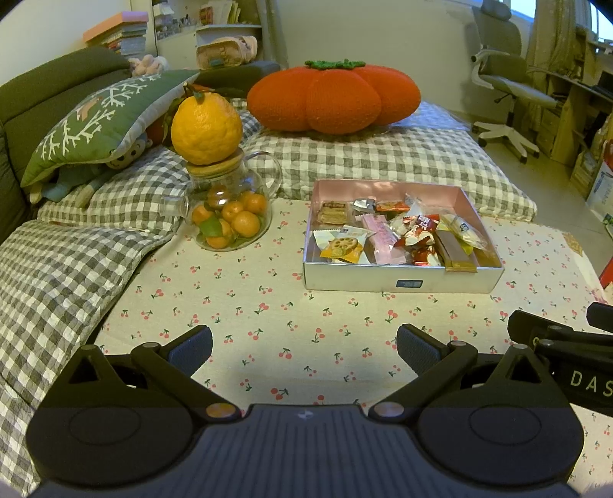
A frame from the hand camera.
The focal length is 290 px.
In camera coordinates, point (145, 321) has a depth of 32.5 cm.
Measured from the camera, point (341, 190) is 46.9 cm away.
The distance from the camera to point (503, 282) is 33.4 cm.
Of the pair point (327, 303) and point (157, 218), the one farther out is point (157, 218).
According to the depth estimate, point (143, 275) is 36.3 cm from the camera.
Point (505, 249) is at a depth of 38.2 cm.
